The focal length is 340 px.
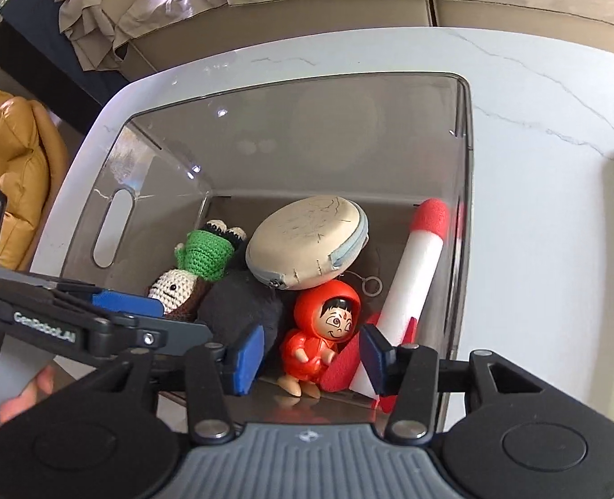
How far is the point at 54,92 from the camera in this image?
1019 millimetres

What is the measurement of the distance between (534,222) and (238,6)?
3.012 ft

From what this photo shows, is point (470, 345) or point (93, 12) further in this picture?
point (93, 12)

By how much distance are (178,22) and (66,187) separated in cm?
65.5

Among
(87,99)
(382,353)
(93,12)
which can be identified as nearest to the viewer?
(382,353)

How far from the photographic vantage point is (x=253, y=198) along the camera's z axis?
0.354 meters

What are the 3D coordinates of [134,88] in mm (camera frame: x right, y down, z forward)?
(-378, -355, 609)

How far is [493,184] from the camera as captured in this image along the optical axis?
0.935ft

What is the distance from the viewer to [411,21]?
0.703 meters

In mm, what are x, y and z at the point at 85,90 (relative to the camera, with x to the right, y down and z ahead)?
(-913, -656, 1049)

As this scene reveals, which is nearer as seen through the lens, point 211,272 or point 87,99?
point 211,272

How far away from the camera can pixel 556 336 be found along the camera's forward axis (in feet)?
0.722

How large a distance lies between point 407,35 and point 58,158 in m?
0.816

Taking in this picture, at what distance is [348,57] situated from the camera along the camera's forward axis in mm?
414

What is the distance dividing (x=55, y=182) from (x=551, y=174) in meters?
0.972

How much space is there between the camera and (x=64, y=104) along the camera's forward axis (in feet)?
3.596

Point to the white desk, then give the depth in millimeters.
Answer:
(534,138), 283 millimeters

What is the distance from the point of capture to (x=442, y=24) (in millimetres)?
684
